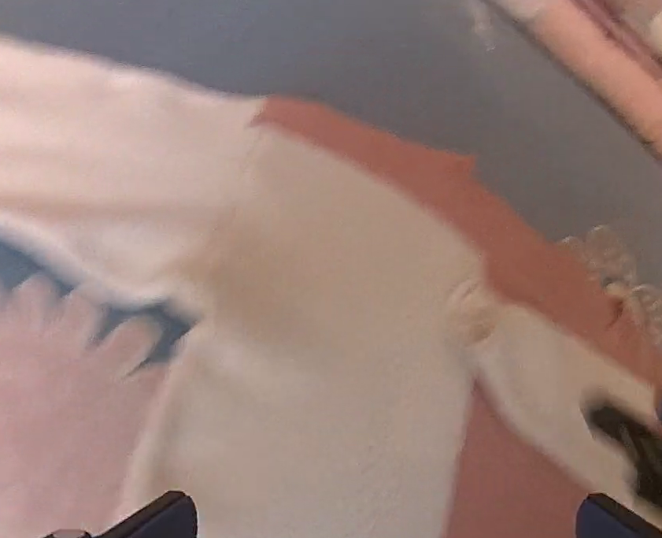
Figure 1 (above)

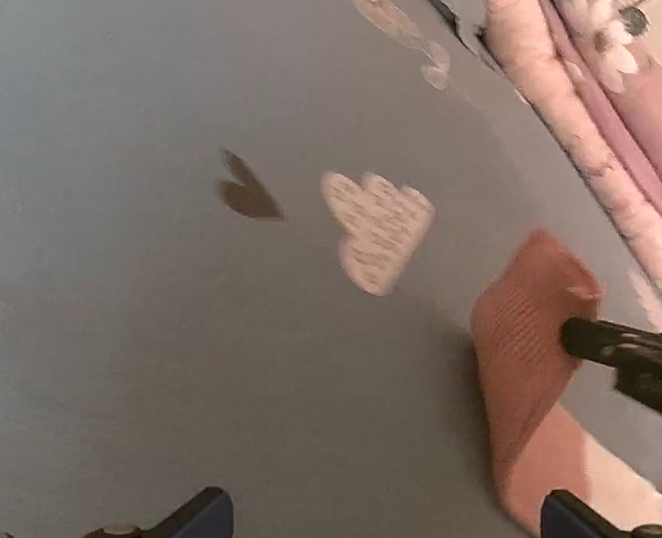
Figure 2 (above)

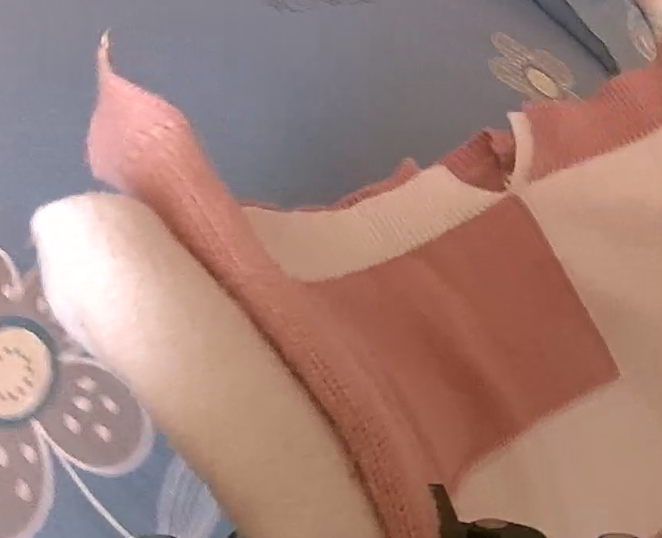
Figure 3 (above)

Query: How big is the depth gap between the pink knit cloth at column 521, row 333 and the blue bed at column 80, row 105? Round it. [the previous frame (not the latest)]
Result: Estimated 0.06 m.
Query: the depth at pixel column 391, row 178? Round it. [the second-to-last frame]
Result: I'd estimate 0.40 m.
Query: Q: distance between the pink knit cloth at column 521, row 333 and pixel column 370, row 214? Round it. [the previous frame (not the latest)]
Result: It's about 0.12 m.
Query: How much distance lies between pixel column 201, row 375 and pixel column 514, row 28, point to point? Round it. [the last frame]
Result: My estimate is 0.71 m.
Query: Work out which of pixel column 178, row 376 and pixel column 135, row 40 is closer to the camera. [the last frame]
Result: Pixel column 178, row 376 is closer to the camera.
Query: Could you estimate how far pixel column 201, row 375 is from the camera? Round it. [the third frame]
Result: Depth: 0.08 m.
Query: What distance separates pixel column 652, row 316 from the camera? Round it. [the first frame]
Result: About 0.51 m.
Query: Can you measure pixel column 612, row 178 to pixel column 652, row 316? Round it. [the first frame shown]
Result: About 0.18 m.
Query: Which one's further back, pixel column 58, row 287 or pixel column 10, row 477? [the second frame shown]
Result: Pixel column 58, row 287 sits farther back.
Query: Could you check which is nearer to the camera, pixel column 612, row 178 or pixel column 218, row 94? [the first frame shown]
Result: Pixel column 218, row 94 is in front.
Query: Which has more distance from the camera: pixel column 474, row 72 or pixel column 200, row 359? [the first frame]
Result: Looks like pixel column 474, row 72.
